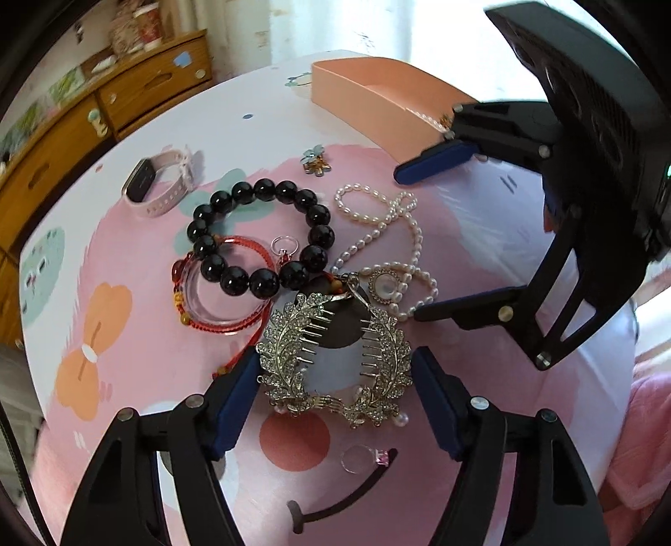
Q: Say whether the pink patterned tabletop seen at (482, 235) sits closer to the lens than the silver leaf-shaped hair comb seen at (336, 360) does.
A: no
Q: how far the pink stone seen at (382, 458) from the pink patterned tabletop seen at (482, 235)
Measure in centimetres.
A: Straight line: 16.2 cm.
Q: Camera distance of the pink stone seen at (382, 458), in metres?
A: Looks like 0.105 m.
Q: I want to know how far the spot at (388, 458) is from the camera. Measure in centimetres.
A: About 10.5 cm from the camera.
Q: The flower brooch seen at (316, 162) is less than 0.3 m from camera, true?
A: yes
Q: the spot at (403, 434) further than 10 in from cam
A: no
